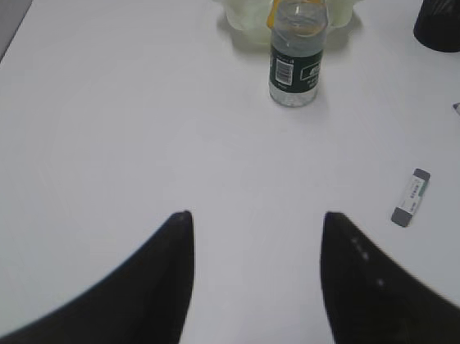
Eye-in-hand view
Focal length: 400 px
Prompt: Moving left or right — which one takes the gripper away from the eraser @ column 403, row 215?
Response: Left.

Prompt: Relative to the eraser, is the bottle up or down in the image?
Response: Up.

Prompt: Would the bottle need to be moved right to sit directly in line with the unmoving gripper?
Response: No.

